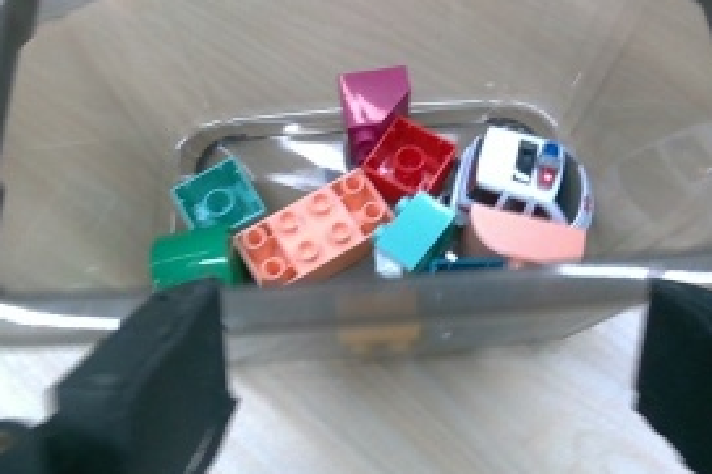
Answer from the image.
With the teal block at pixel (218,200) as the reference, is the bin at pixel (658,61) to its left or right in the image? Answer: right
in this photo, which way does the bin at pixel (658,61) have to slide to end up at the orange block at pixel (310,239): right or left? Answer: left
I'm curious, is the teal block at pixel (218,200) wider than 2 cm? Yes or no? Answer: yes
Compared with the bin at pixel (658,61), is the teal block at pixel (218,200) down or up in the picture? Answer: down
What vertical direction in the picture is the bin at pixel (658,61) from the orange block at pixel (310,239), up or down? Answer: up
